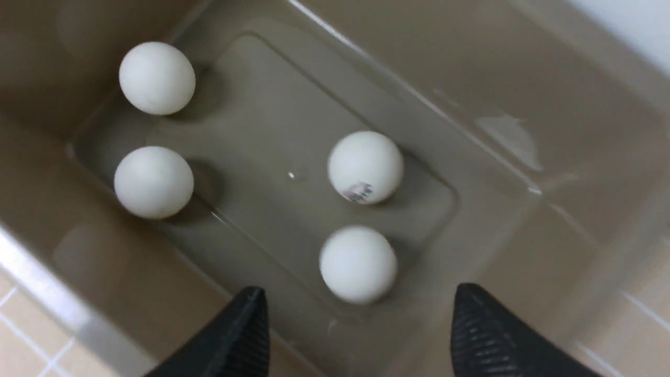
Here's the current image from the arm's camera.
1. Where along the depth axis is the surface at (4,340), counting from the camera? I need it in cm. A rough figure will do. Answer in JSON.
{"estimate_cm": 28}
2. What's the z-distance of the surface at (4,204) from the camera? I need it in cm. A rough figure will do. Answer in JSON.
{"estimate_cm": 21}
3. How much distance separates the camera from the surface at (245,212)? I need it in cm. A rough figure will do. Answer in JSON.
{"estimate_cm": 28}
4. What's the depth to the surface at (654,248)? I need it in cm. A rough figure will do. Answer in JSON.
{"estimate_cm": 19}
5. how far between the surface at (4,340) and the surface at (654,248)
I need it in cm. A rough figure will do. Answer in JSON.
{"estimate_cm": 34}
